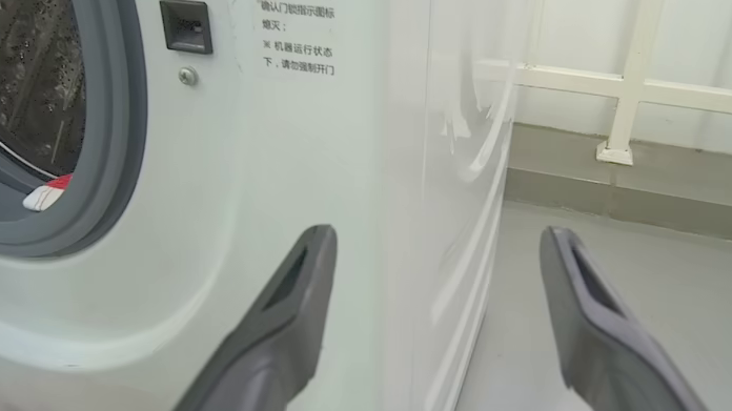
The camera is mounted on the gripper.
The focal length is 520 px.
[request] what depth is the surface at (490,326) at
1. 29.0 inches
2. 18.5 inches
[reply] 1.
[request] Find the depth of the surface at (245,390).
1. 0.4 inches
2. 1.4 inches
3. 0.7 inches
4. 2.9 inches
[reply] 4.
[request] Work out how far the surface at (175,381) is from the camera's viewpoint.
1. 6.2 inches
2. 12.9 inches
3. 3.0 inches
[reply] 2.
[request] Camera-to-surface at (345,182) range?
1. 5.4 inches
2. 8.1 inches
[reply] 2.
